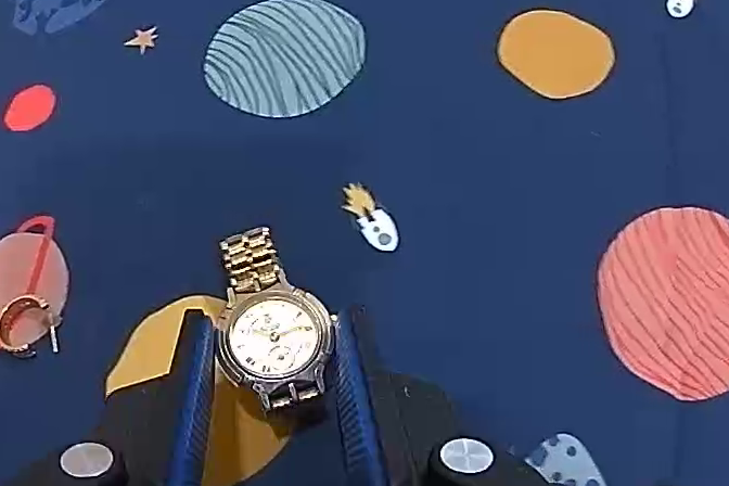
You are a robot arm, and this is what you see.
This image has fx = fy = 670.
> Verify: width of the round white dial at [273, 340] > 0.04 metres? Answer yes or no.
No.
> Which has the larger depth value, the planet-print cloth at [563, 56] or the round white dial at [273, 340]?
planet-print cloth
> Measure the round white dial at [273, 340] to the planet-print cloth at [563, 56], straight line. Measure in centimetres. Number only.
11.9
